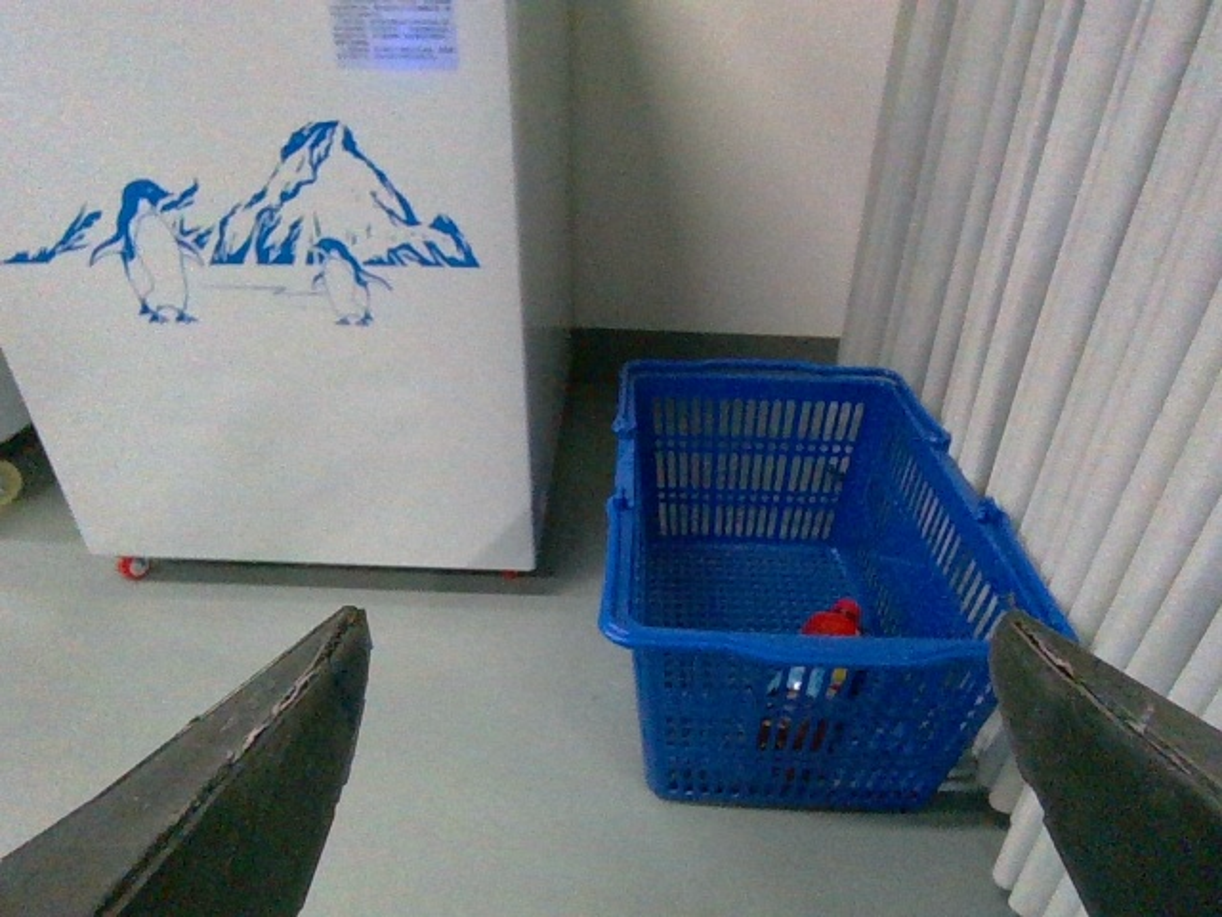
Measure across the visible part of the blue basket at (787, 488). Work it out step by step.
True size ≈ 33.4 cm
Edge pixels: (607, 573), (1053, 601)
Size in pixels = √((1053 − 607)² + (601 − 573)²) = 447 px
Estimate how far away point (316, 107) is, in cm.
62.0
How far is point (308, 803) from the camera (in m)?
0.08
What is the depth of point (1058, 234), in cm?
56.4
